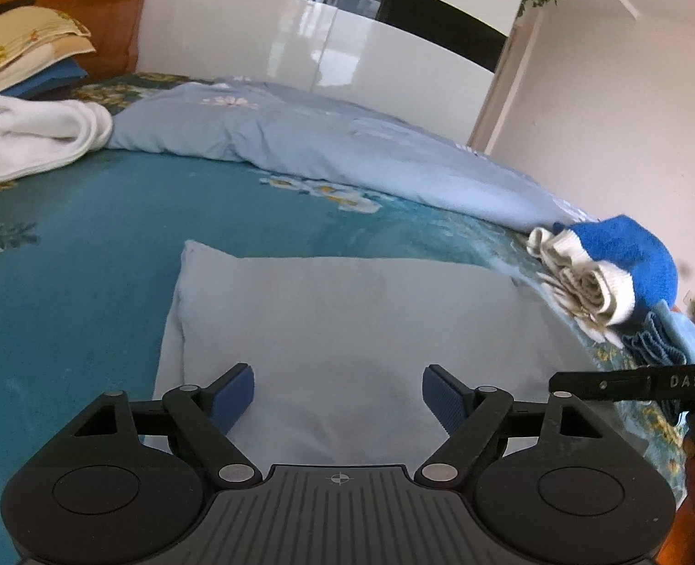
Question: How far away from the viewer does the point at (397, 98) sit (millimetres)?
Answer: 1790 millimetres.

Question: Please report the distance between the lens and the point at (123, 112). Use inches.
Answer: 15.4 inches.

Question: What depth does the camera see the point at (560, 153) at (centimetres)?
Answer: 241.9 centimetres.

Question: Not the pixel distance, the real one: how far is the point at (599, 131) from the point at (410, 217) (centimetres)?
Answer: 268.6 centimetres.

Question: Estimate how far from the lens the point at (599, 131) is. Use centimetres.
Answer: 197.4 centimetres.

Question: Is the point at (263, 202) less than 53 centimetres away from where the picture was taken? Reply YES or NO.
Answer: YES.

